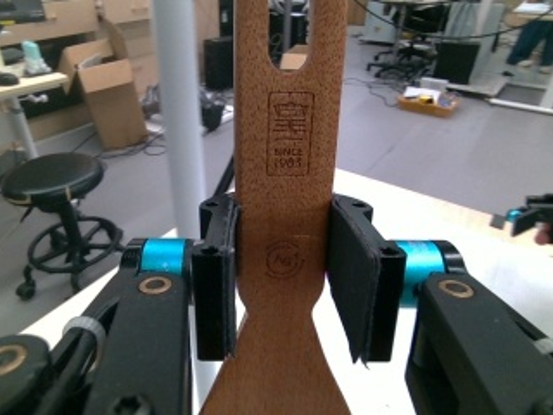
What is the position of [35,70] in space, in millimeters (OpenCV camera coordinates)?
(-961, -549, 1412)

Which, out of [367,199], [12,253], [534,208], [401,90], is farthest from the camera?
[401,90]

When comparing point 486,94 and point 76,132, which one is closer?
point 76,132

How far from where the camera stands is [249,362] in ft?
0.318

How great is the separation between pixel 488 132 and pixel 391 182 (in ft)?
3.757

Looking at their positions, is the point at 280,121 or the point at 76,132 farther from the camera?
the point at 76,132

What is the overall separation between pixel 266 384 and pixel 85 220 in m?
1.597

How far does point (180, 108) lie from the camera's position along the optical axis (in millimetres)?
184

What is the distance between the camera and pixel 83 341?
6.0 cm

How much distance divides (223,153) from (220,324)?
2.318 m

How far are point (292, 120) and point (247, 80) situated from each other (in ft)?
0.046

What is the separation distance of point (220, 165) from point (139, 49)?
1.345 m

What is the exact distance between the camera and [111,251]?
4.596ft

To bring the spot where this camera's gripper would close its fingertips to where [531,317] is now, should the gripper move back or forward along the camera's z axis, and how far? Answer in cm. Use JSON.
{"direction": "forward", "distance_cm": 39.2}

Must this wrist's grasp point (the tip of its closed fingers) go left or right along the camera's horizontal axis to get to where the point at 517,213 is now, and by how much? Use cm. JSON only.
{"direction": "right", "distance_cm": 27.6}

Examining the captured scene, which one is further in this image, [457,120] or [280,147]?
[457,120]

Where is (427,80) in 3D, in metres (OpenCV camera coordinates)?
(1.251, -1.058, 3.224)

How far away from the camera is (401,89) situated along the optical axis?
3589 mm

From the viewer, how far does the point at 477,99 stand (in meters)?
3.380

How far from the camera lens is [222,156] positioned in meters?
2.295

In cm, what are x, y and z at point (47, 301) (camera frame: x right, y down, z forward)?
(-82.5, 34.0, 128.1)

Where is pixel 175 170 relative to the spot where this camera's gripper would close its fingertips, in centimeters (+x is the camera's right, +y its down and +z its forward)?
(-5.5, -2.8, 8.6)

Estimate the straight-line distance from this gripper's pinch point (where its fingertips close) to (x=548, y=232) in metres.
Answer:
0.472

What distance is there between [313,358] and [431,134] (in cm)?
287.7

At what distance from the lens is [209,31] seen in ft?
10.982

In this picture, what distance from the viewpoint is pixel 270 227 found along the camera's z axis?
94 mm

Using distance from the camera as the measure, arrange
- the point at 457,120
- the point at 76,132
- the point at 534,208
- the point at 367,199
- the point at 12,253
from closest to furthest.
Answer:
the point at 534,208 → the point at 367,199 → the point at 12,253 → the point at 76,132 → the point at 457,120
